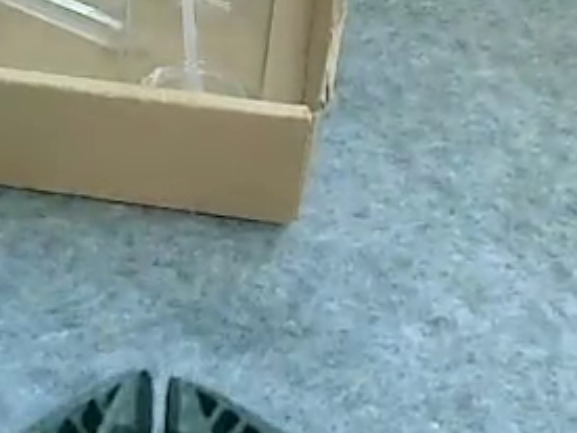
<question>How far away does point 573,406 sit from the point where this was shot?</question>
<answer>Around 0.234 m.</answer>
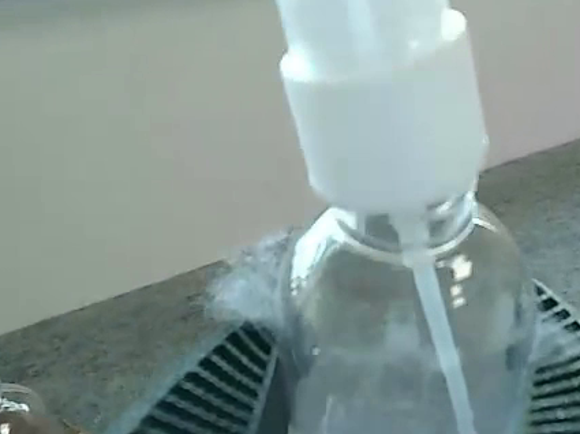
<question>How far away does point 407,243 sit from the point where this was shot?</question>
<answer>Around 0.096 m.</answer>
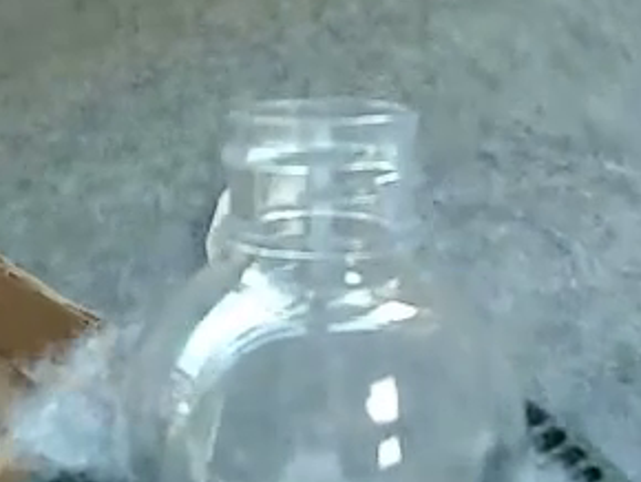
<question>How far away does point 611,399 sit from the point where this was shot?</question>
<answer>Around 0.248 m.</answer>
